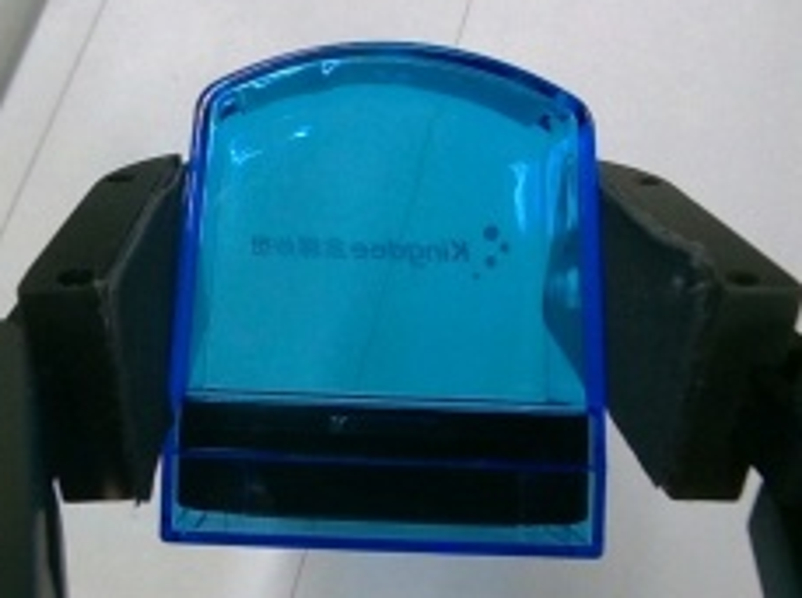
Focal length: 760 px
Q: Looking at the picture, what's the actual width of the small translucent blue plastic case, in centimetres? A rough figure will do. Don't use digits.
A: five centimetres
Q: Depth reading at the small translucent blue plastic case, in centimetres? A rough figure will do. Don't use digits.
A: nine centimetres
